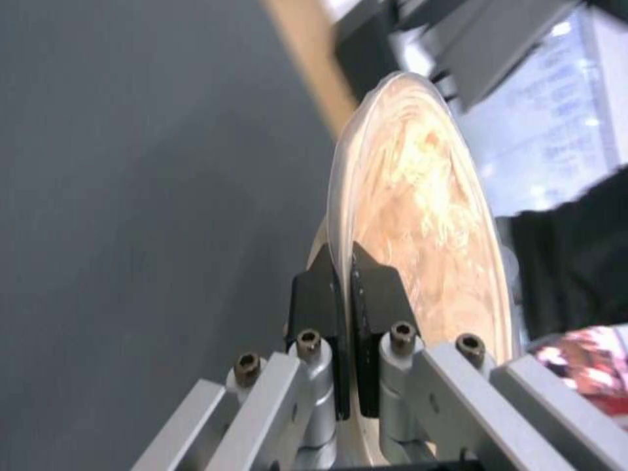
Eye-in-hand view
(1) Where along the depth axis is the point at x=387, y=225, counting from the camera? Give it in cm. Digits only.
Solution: 19.4
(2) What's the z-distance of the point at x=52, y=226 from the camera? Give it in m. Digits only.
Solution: 0.120
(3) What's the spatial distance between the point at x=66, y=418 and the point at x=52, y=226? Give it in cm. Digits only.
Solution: 5.4
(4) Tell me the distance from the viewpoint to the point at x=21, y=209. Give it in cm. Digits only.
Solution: 11.4
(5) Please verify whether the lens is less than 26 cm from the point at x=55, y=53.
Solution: Yes.
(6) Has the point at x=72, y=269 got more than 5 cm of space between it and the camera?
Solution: Yes.
